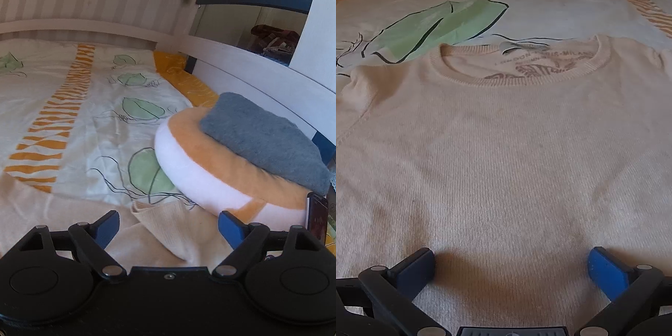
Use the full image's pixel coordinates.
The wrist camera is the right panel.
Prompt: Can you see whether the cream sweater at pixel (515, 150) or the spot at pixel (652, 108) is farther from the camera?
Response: The spot at pixel (652, 108)

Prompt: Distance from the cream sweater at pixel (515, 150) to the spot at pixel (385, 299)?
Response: About 128mm

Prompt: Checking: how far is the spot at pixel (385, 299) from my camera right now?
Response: About 72mm

